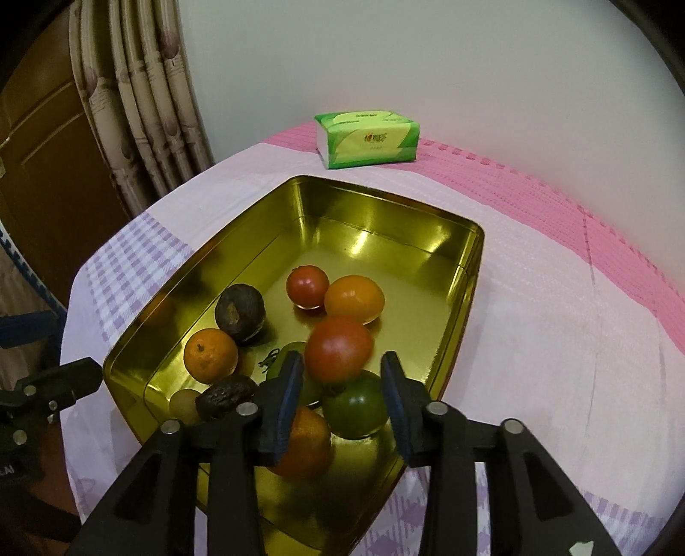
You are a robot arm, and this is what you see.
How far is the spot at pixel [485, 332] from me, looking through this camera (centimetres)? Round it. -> Maybe 17 cm.
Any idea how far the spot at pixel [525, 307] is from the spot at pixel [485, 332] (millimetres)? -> Straight line: 52 mm.
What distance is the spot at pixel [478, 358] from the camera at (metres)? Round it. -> It's roughly 0.16 m from the lens.
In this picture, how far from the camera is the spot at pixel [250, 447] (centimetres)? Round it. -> Estimated at 6 cm.
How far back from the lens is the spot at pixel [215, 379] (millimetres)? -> It's roughly 142 mm from the lens.
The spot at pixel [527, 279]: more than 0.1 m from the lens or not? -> yes
